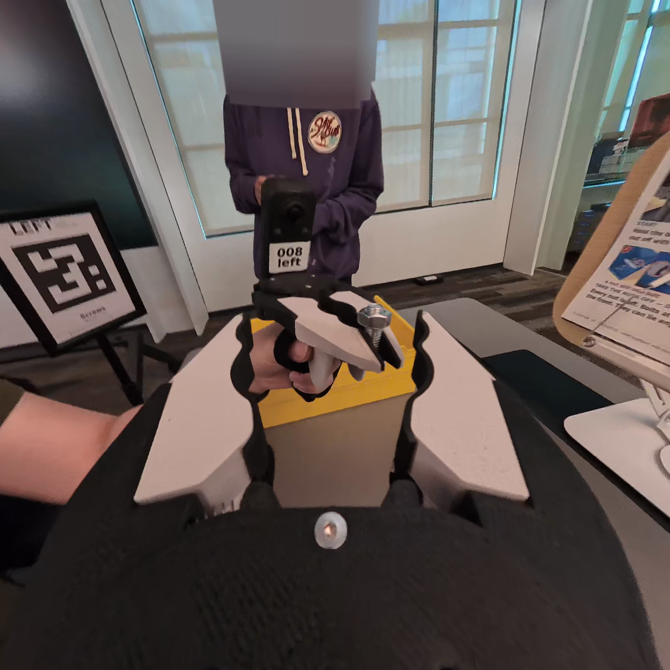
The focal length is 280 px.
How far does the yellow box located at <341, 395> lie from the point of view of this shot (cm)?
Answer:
about 43.2 cm
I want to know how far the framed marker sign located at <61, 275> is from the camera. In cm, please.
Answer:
about 64.6 cm
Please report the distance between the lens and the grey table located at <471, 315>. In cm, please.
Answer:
about 68.6 cm
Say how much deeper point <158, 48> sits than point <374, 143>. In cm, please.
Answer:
about 125.9 cm
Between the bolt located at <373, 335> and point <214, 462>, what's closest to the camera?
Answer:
point <214, 462>
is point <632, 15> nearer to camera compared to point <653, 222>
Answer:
nope
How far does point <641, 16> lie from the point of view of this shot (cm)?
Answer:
about 252.5 cm
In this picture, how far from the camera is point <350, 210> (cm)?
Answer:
about 81.2 cm
